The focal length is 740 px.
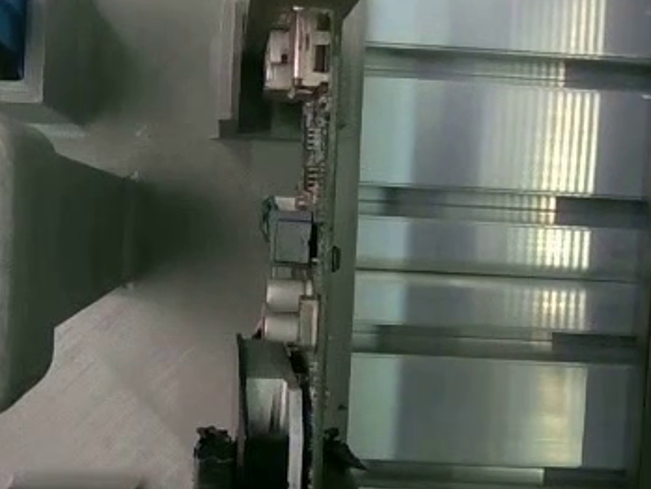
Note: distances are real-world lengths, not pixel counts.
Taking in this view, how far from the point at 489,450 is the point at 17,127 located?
0.613 feet

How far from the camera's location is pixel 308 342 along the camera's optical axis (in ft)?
0.447

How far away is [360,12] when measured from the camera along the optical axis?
0.681ft

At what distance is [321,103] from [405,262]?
9.2 centimetres

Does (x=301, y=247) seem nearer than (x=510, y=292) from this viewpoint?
Yes

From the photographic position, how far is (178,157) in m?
0.202

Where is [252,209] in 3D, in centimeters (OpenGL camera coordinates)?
(-2.1, 1.0, -20.5)

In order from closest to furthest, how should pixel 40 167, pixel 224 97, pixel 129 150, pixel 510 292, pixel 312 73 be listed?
pixel 40 167 < pixel 312 73 < pixel 224 97 < pixel 129 150 < pixel 510 292

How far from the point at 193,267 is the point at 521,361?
0.099 meters

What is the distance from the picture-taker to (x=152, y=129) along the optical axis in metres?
0.200

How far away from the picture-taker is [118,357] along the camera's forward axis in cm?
20.2

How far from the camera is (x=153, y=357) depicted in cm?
20.3

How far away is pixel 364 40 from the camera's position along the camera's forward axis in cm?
21.2

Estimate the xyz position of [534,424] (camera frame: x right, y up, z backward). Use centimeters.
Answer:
(6.0, -5.2, -22.3)

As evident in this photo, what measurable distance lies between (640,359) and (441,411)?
0.186 ft

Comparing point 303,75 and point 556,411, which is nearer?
point 303,75

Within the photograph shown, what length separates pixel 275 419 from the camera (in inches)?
5.17
